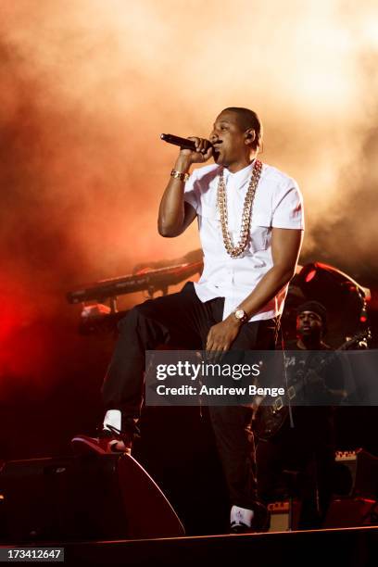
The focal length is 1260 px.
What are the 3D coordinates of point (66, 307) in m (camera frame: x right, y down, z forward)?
(-0.81, 0.16, 8.37)

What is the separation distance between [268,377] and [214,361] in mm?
1208

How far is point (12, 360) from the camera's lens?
328 inches

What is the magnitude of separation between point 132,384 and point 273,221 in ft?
2.97

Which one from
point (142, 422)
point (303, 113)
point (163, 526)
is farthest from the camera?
point (303, 113)

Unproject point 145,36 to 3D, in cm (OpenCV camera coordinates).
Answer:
(-29, -166, 849)

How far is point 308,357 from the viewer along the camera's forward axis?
348 inches

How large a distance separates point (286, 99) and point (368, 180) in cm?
90

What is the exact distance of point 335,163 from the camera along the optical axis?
9.36 m

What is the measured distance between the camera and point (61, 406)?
8.40 metres

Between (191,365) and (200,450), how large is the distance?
1.83 m

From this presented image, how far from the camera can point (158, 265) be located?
28.1 feet

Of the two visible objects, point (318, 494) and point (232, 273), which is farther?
point (318, 494)

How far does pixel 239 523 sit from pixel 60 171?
4.42m

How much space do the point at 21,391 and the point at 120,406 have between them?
3956 mm

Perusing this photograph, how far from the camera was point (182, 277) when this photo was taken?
8.59m

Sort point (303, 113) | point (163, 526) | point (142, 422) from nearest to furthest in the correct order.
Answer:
point (163, 526)
point (142, 422)
point (303, 113)

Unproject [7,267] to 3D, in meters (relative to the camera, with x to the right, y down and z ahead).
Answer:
(-1.18, -0.11, 8.22)

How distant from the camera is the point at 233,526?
4.37 meters

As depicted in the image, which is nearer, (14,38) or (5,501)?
(5,501)

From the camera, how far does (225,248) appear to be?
5.02 metres

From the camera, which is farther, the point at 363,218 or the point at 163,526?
the point at 363,218

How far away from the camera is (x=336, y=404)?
8648 mm
